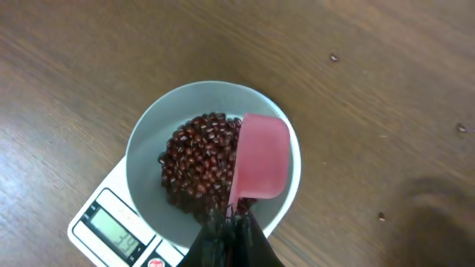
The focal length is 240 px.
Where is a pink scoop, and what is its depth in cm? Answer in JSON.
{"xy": [260, 177], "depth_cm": 11.2}
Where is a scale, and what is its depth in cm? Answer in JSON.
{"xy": [111, 234], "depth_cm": 22.3}
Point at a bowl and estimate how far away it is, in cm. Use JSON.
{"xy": [206, 96], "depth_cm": 19.3}
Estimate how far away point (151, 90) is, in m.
0.27
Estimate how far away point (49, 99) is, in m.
0.27
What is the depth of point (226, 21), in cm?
28.9
